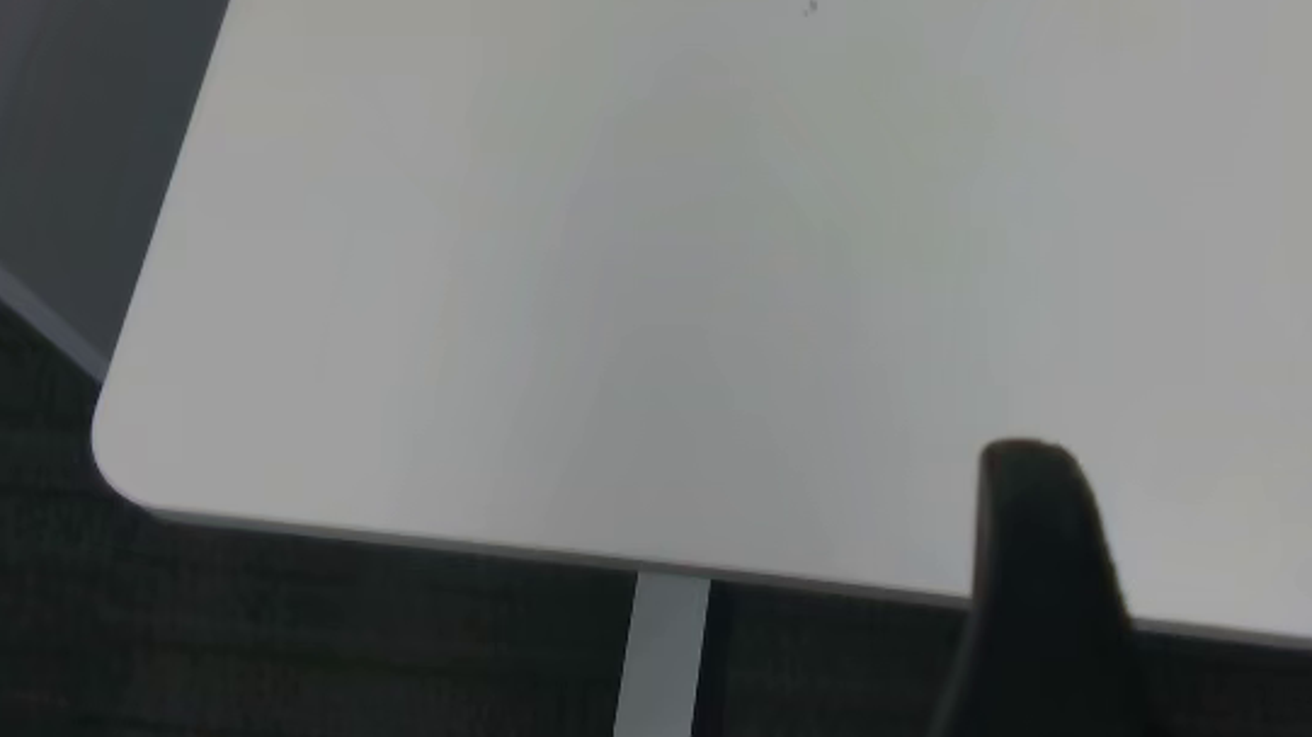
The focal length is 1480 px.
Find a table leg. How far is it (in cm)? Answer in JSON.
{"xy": [653, 730], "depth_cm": 120.2}
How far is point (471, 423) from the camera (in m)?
0.48
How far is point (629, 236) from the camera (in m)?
0.51
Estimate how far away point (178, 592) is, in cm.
132.7
